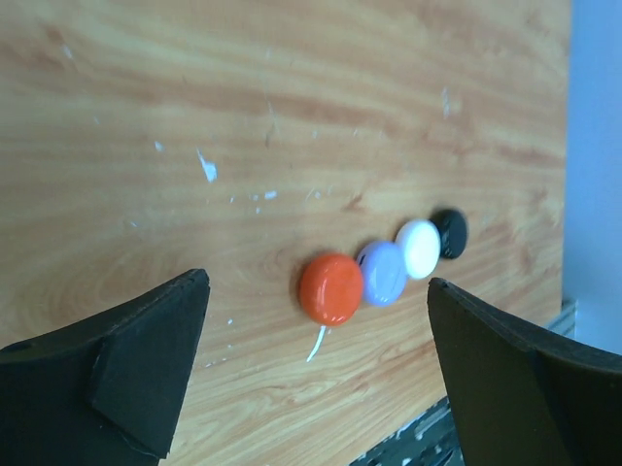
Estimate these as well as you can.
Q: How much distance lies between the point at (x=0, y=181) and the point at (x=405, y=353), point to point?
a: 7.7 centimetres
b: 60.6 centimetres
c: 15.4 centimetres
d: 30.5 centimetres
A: d
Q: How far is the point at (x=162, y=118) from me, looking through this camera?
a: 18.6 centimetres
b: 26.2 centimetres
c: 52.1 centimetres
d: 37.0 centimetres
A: a
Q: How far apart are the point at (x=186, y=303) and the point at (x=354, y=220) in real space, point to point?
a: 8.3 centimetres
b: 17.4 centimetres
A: b
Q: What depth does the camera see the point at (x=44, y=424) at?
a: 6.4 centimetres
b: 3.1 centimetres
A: a
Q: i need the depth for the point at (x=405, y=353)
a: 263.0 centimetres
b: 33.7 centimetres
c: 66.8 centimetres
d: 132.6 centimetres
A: b
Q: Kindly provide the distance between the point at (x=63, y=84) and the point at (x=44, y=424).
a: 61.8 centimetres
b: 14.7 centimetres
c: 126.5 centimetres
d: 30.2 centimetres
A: b
